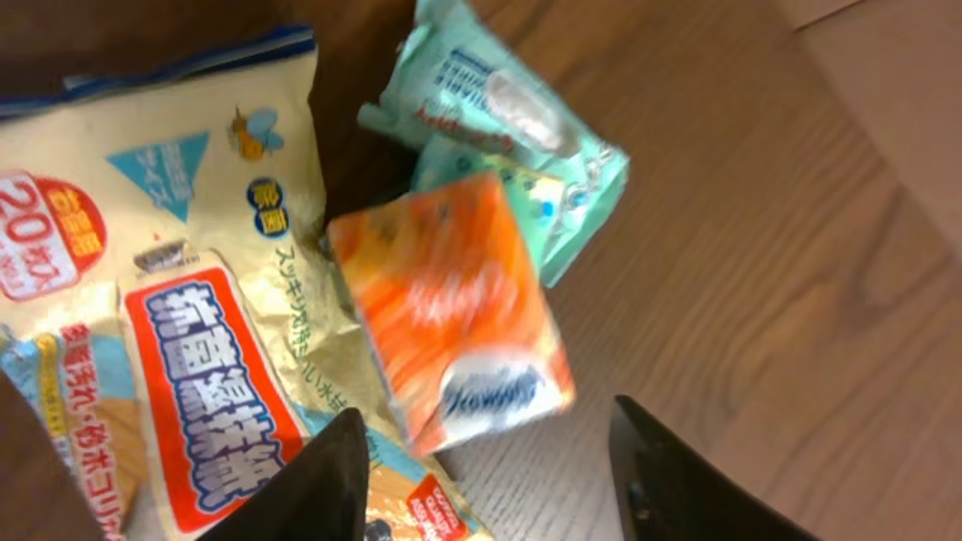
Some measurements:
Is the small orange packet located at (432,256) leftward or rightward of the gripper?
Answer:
left
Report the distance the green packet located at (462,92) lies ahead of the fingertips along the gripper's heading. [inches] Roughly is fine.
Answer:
5 inches
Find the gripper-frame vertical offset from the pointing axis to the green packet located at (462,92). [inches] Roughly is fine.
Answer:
up by 2 inches
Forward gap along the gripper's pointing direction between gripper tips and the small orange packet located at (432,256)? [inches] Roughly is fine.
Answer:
2 inches
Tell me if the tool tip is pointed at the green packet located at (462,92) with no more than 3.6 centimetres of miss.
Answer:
no
